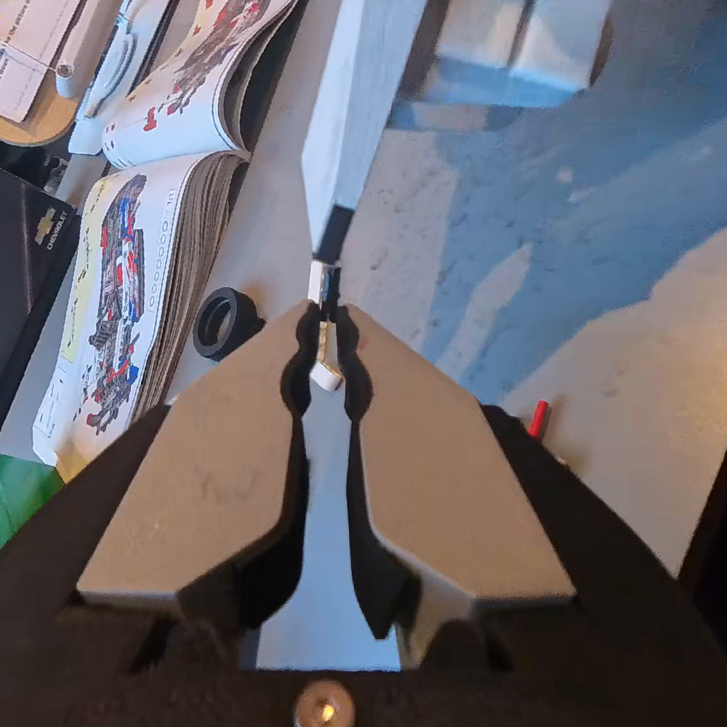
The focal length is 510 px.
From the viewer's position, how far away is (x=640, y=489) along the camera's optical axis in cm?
14.9

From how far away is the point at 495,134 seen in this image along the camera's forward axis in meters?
0.215

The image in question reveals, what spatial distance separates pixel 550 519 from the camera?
0.250 feet

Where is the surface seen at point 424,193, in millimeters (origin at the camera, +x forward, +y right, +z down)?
(231, 27, -77)

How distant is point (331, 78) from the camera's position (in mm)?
111

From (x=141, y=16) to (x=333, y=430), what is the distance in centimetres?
64.4

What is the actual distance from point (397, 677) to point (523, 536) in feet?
0.093

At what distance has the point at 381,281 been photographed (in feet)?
0.763

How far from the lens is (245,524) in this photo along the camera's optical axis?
72mm

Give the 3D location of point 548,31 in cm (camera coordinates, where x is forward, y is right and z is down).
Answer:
(11.1, 3.9, -7.1)

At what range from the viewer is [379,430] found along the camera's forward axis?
9.0 cm

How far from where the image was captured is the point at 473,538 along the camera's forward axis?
73 millimetres

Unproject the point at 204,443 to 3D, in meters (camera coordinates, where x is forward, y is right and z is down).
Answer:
(0.085, -0.027, 0.013)

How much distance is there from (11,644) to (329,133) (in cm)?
10.9

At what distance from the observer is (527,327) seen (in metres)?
0.183
